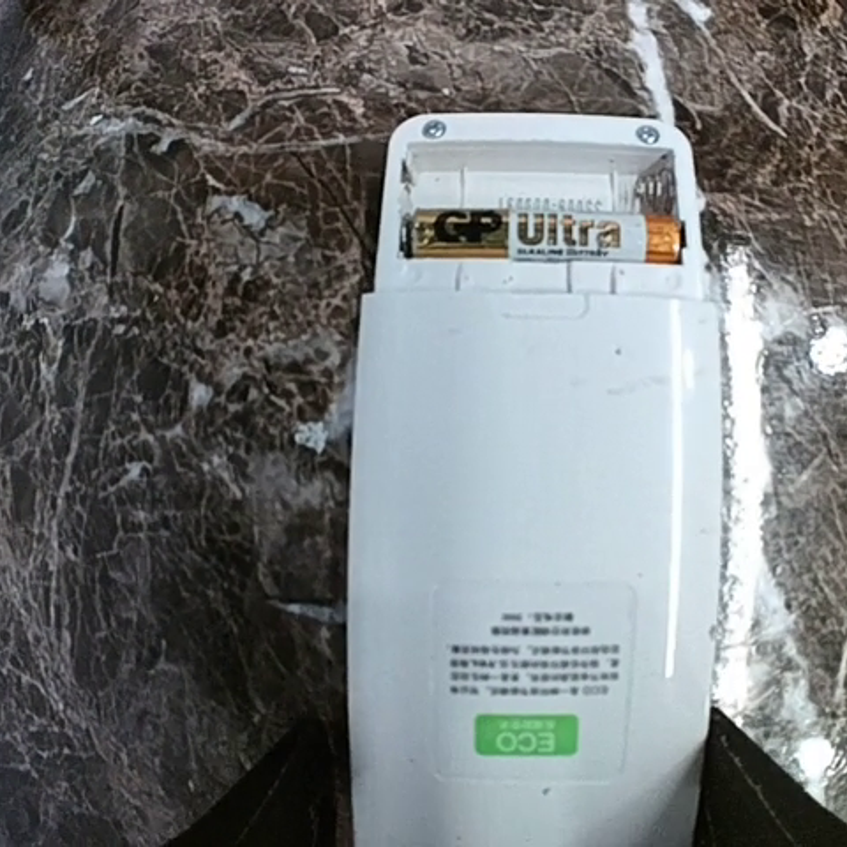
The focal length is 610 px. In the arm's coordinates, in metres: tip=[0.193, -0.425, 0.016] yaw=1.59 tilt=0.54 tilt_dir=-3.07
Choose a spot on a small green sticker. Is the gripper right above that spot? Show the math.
Small green sticker: at (502, 733)
Going straight down, the gripper lands at: (511, 746)
Gap right in the image ≈ -0.001 m
Gap up in the image ≈ 0.009 m
Image right, in the arm's axes = (cos(yaw), sin(yaw)) = (cos(1.59), sin(1.59)) = (-0.019, 1.000)
Image up, in the arm's axes = (-sin(yaw), cos(yaw)) = (-1.000, -0.019)
Move = gap right * image right + gap up * image up = -0.001 * (-0.019, 1.000) + 0.009 * (-1.000, -0.019) = (-0.009, -0.001) m
Target = tip + move = (0.193, -0.425) + (-0.009, -0.001) = (0.184, -0.426) m
Distance to move = sqrt((-0.009)^2 + (-0.001)^2) = 0.009 m
Lined up (within 0.02 m)? 0.009 < 0.02, so yes
